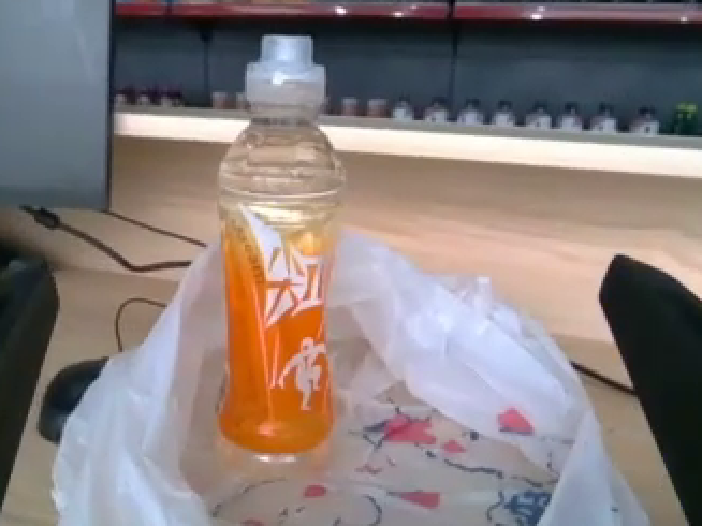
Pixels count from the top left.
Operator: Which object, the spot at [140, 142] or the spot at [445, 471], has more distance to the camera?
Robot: The spot at [140, 142]
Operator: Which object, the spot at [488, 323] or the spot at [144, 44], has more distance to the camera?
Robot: The spot at [144, 44]
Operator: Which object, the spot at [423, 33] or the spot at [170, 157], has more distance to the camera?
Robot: The spot at [423, 33]
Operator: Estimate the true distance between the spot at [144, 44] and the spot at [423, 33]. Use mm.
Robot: 933 millimeters
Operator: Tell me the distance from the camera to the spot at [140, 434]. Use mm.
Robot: 292 millimeters
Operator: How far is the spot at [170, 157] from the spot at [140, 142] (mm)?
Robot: 34 millimeters
